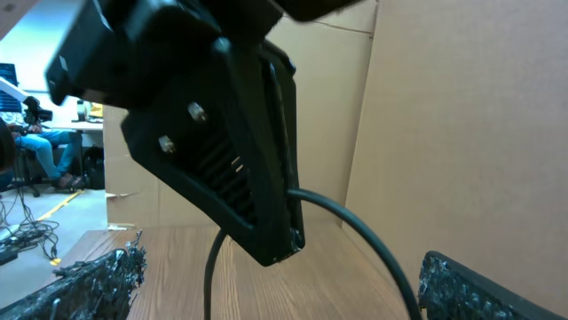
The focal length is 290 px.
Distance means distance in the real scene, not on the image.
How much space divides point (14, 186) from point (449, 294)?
4.418 metres

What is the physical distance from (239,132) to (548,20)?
0.538 m

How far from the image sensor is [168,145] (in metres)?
0.117

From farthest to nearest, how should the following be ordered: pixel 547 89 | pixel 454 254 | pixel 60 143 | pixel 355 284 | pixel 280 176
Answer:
1. pixel 60 143
2. pixel 355 284
3. pixel 454 254
4. pixel 547 89
5. pixel 280 176

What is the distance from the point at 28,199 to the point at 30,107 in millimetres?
1779

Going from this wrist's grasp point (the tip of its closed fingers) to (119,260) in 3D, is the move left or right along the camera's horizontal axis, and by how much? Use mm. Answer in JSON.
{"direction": "left", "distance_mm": 47}

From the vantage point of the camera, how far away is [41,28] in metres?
3.212

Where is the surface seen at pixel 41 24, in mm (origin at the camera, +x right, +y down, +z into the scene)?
(-2700, -1508, 3205)

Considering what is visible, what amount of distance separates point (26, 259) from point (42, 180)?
1.628m

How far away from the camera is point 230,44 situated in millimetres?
103

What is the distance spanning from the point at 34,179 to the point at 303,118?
12.301 ft

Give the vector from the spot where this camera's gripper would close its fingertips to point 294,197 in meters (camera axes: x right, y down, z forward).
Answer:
(0.005, -0.020, 0.018)

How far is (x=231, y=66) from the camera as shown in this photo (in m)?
0.102

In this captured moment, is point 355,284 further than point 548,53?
Yes

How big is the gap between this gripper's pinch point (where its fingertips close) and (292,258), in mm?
752

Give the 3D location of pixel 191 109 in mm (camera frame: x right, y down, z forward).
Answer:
(-34, -19, 110)

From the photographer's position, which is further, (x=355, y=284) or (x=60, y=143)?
(x=60, y=143)

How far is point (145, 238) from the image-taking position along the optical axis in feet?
2.798

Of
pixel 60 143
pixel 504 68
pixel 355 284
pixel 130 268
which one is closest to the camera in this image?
pixel 130 268

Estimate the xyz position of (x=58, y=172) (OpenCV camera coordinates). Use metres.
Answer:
(-2.586, 0.151, 3.298)

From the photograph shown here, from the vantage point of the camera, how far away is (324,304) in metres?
0.637

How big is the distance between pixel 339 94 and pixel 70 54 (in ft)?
3.066

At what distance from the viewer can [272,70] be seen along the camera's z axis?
0.414 ft

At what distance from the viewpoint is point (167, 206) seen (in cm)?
91.8

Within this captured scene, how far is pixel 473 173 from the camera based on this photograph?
1.680 feet

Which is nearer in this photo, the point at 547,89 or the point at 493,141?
the point at 547,89

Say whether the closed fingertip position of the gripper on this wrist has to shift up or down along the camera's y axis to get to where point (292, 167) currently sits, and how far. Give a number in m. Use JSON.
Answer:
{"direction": "up", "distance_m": 0.031}
